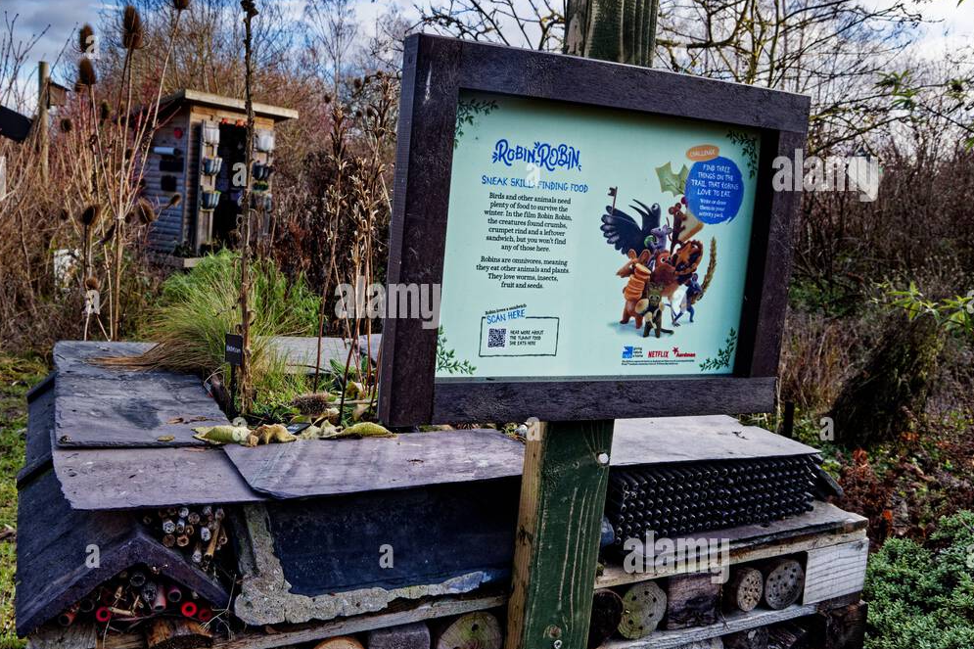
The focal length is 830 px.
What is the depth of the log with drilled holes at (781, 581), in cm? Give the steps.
Edges: (782, 559), (782, 609)
Actual span ≈ 16.9 cm
Span in the image = 609 − 559 = 50 px
Depth = focal length × actual span / span in the image = 830 × 16.9 / 50 = 280.5 cm
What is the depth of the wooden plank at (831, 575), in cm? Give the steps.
Edges: (867, 537), (802, 603)
Actual span ≈ 32.2 cm
Span in the image = √((867 − 802)² + (603 − 537)²) = 93 px
Depth = focal length × actual span / span in the image = 830 × 32.2 / 93 = 287.4 cm
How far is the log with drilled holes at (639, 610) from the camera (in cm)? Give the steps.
Edges: (641, 582), (641, 638)
Actual span ≈ 17.0 cm
Span in the image = 638 − 582 = 56 px
Depth = focal length × actual span / span in the image = 830 × 17.0 / 56 = 252.0 cm
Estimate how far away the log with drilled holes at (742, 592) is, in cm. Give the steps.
Edges: (744, 566), (744, 612)
Actual span ≈ 14.8 cm
Span in the image = 612 − 566 = 46 px
Depth = focal length × actual span / span in the image = 830 × 14.8 / 46 = 267.0 cm
